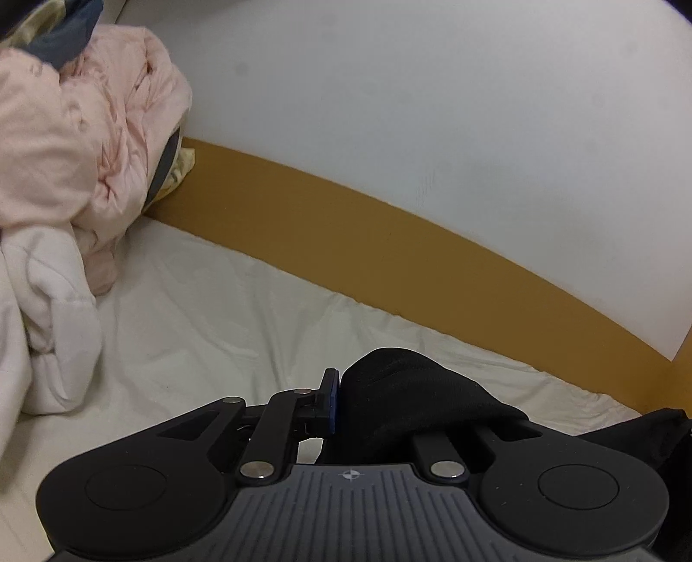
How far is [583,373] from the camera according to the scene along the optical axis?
0.691 metres

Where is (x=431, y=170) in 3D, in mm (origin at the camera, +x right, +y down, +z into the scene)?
(167, -255, 618)

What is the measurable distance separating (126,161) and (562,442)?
1.413 ft

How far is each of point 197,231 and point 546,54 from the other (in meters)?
0.918

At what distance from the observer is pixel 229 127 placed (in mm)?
630

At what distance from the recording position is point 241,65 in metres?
0.577

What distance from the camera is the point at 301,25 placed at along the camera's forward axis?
53.2cm

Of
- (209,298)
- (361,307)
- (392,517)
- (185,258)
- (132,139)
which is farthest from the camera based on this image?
(361,307)

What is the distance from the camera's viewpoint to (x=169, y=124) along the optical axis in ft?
1.271

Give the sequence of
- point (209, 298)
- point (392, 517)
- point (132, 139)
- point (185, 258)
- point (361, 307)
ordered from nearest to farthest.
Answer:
point (392, 517)
point (132, 139)
point (209, 298)
point (185, 258)
point (361, 307)

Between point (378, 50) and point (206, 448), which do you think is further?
point (378, 50)

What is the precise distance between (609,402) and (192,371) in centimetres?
102.9

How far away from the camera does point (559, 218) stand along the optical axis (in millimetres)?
610

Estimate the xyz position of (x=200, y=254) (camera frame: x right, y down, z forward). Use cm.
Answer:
(-31.3, -8.3, 62.4)

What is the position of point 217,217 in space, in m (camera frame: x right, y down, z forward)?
(-0.298, -0.172, 0.670)

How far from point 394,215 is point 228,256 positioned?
361mm

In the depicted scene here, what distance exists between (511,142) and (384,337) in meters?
0.491

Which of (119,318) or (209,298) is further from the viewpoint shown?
(209,298)

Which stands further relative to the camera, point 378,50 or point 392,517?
point 378,50

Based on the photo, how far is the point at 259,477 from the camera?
5.6 cm

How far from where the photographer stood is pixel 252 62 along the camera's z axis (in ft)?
1.879

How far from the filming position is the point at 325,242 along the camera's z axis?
2.181ft

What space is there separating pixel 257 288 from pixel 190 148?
0.375 meters
